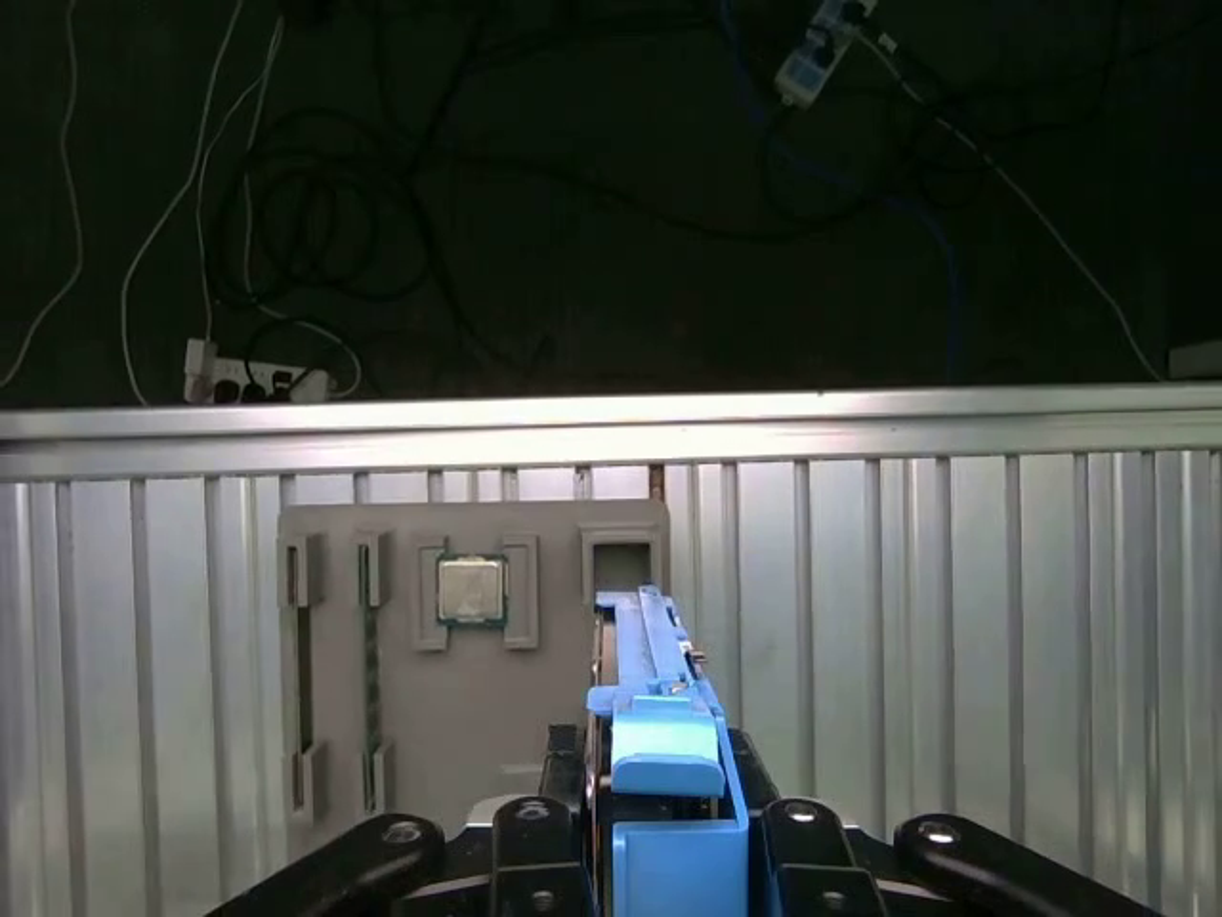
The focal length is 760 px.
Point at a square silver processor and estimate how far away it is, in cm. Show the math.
Pixel: (468, 581)
Edge pixels: (438, 590), (505, 590)
Size in the image = 505 - 438 = 67 px
Real size ~ 3.4 cm
Distance = focal length * real size / size in the image = 760 * 3.4 / 67 = 38.6 cm
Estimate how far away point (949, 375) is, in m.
1.273
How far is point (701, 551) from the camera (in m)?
0.413
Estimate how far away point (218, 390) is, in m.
1.195
